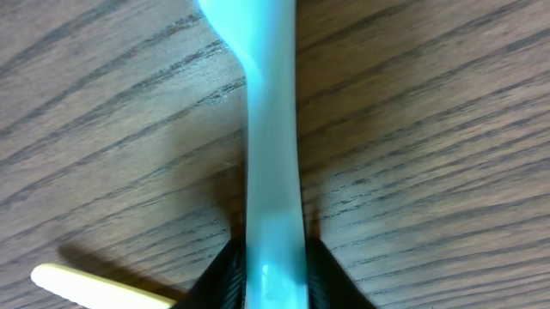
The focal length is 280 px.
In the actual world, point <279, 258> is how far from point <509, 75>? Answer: 0.080 m
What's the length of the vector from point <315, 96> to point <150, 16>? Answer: 0.045 m
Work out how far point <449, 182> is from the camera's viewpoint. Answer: 0.084 m
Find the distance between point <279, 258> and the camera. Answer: 0.086 m
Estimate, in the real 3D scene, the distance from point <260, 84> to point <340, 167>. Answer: 0.034 m
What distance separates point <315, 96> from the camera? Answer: 0.074 m
